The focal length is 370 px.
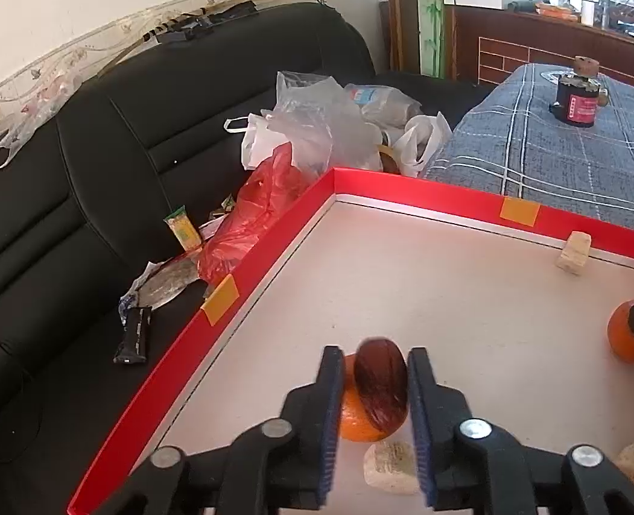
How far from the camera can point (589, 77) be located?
324 millimetres

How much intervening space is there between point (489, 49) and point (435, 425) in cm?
130.3

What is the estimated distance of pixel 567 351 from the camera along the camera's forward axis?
15.4 centimetres

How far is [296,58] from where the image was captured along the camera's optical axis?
1019 millimetres

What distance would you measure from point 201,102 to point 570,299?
925 millimetres

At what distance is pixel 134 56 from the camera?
81.4cm

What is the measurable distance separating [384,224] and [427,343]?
0.328 feet

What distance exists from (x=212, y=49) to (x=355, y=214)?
870mm

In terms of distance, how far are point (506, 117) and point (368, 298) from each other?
31.4 centimetres

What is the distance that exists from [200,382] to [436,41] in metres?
1.533

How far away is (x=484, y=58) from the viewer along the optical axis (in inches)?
41.16

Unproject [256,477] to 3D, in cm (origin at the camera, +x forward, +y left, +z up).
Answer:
(5.8, 1.2, -3.9)

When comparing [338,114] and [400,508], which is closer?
[400,508]

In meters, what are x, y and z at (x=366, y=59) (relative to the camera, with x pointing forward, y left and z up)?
(1.194, -0.155, 0.711)

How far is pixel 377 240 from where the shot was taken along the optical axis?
0.773 ft

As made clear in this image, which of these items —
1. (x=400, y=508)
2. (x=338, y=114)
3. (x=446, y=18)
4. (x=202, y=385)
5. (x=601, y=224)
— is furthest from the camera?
(x=446, y=18)

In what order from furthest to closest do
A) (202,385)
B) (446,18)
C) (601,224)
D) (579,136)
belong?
(446,18), (579,136), (601,224), (202,385)

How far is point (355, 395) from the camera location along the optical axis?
11.0 centimetres

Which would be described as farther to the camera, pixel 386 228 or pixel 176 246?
pixel 176 246

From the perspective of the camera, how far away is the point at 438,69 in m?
1.342

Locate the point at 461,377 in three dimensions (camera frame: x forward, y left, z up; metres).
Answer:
(0.156, -0.065, -0.056)

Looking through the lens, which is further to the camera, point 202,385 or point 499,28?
point 499,28

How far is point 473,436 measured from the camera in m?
0.063
